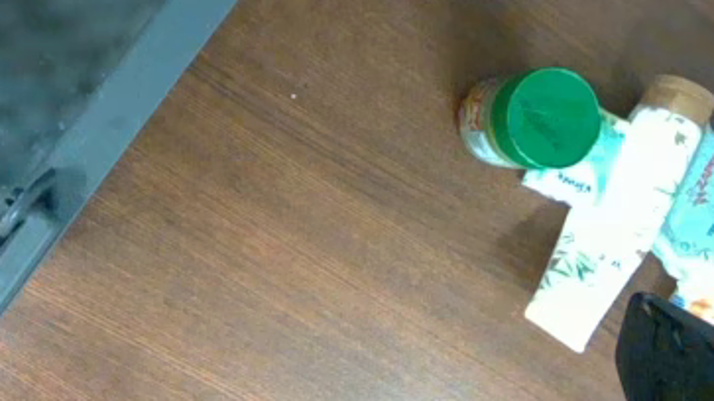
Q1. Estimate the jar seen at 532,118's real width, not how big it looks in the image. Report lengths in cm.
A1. About 6.0 cm.

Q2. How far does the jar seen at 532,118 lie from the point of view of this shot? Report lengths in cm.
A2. About 40.5 cm.

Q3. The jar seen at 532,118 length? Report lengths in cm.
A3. About 9.5 cm.

